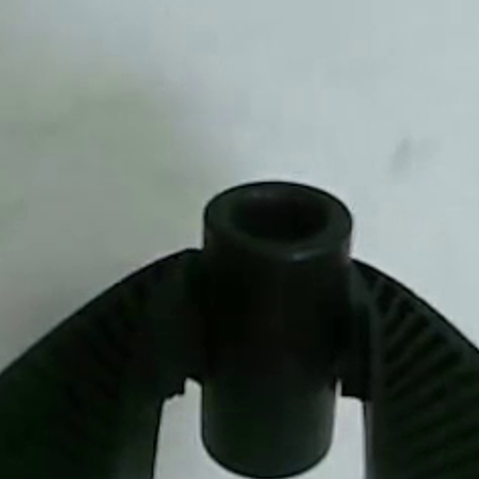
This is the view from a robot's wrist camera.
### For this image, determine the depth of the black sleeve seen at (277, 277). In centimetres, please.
11.5

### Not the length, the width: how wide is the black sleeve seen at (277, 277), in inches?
0.8

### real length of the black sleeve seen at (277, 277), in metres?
0.042

